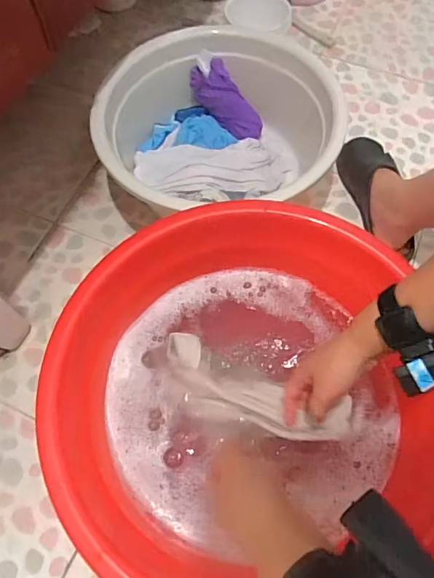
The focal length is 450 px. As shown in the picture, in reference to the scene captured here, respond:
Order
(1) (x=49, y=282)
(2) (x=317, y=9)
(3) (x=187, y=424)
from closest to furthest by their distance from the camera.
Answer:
(3) (x=187, y=424) < (1) (x=49, y=282) < (2) (x=317, y=9)

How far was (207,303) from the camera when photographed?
2.105 feet

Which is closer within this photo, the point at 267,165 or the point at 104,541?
the point at 104,541

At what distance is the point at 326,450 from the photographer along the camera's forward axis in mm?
549

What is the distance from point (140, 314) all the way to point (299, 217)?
10.13 inches

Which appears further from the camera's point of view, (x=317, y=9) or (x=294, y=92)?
(x=317, y=9)

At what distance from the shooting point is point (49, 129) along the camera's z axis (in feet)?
2.884

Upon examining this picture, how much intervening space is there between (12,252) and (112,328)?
28.4cm

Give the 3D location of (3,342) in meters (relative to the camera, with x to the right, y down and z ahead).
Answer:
(-0.317, 0.079, 0.663)

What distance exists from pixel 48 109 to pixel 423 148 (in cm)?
73.0

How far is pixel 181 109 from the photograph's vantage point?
2.669ft

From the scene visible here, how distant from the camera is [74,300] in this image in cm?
57.3

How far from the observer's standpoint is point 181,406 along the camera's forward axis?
1.893 feet

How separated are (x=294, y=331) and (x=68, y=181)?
0.511 metres

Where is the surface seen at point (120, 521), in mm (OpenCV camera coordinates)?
(-104, 251, 482)

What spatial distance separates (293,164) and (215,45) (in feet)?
0.787

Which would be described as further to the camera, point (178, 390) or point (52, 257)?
point (52, 257)

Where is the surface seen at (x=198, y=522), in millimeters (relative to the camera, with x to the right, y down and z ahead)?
(-22, 276, 529)

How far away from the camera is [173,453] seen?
554mm

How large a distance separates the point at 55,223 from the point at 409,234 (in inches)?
23.33

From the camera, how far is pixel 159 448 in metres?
0.556

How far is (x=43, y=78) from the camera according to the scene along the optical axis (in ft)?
3.017

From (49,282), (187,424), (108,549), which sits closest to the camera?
(108,549)
